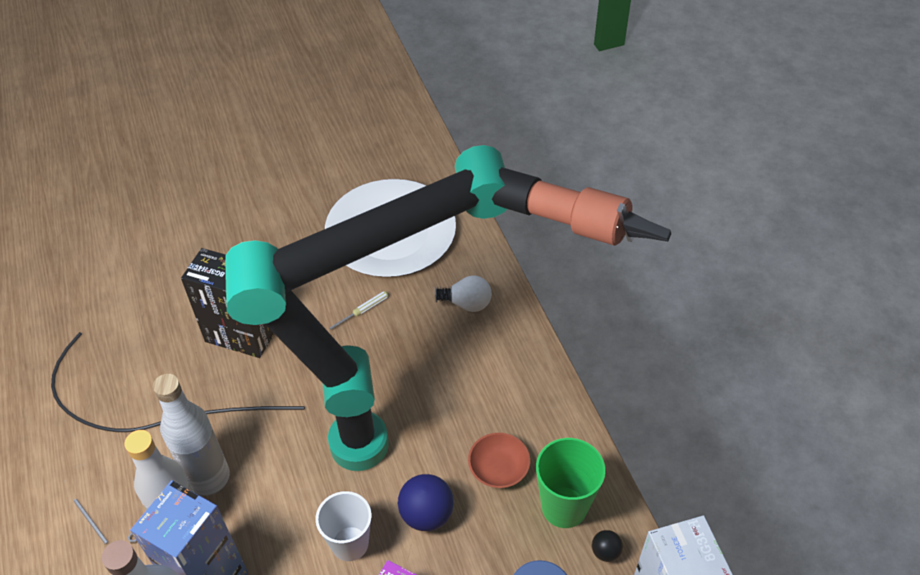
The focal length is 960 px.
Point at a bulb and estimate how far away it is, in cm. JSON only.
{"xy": [466, 293], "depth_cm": 146.0}
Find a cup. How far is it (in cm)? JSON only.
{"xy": [345, 525], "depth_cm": 126.8}
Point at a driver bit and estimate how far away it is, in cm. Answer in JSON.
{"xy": [90, 521], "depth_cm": 128.3}
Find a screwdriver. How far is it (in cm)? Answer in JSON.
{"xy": [364, 307], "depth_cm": 149.3}
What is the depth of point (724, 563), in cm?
105.5
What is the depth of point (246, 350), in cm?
144.4
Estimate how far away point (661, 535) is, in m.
1.08
